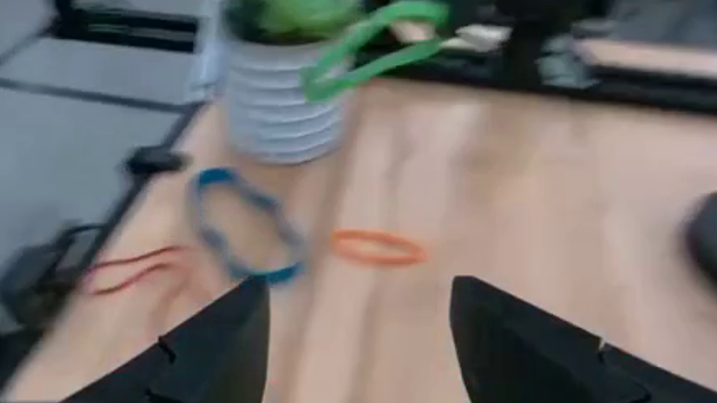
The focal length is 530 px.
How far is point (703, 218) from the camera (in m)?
0.444
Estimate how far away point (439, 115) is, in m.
0.606
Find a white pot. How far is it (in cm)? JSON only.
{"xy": [284, 128], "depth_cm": 50.0}
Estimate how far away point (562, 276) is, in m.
0.429
